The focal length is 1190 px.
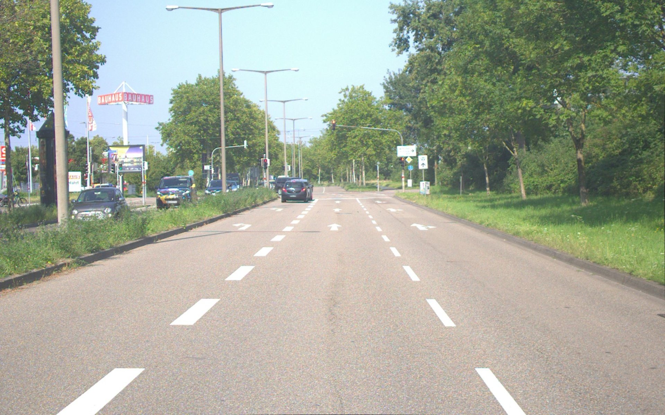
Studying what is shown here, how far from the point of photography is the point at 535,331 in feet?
42.2

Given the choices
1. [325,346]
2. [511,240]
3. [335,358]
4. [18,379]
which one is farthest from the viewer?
[511,240]

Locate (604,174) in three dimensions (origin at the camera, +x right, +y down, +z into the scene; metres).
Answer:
(11.95, -1.25, 51.74)

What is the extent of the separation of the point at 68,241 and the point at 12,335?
9.12 metres

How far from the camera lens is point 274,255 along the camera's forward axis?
2511 cm

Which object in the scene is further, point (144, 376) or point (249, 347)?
point (249, 347)

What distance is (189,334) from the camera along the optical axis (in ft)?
40.6

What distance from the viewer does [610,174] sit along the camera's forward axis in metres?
49.0

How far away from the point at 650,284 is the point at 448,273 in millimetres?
4088

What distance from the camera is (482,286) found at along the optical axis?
18.2 metres

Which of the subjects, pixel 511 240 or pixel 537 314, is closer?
pixel 537 314

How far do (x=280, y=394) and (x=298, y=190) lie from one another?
69.2 meters

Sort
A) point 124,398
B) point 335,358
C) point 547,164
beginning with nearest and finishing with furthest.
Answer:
point 124,398, point 335,358, point 547,164

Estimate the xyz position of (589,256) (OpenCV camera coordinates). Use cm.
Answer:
(484, 98, 2214)

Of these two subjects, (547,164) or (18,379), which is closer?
(18,379)

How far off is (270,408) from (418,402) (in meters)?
1.13

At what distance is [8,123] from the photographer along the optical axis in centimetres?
5706

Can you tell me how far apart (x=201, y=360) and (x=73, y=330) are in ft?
7.95

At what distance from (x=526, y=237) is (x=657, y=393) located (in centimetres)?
2094

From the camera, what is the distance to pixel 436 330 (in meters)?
12.9

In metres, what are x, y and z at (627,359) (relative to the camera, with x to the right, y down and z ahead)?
(2.64, 1.39, 10.57)

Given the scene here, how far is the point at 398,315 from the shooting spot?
1427cm

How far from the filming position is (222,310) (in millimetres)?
14692
